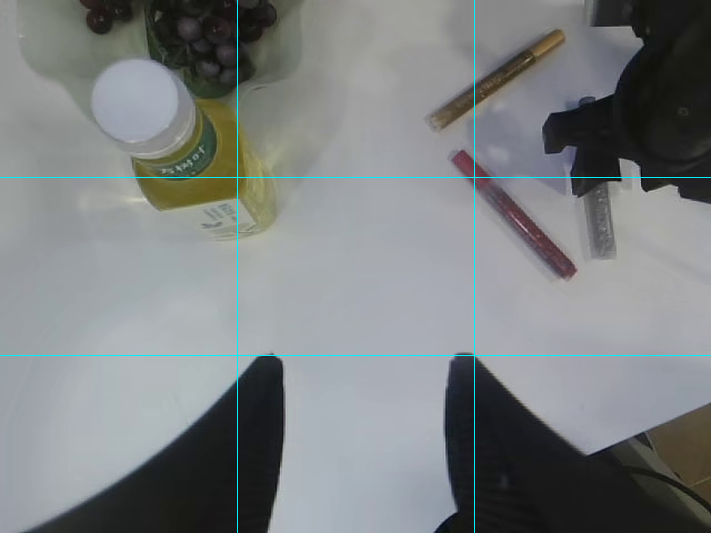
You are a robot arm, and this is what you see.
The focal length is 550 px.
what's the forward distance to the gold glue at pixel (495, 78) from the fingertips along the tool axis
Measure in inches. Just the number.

14

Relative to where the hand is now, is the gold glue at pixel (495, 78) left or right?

right

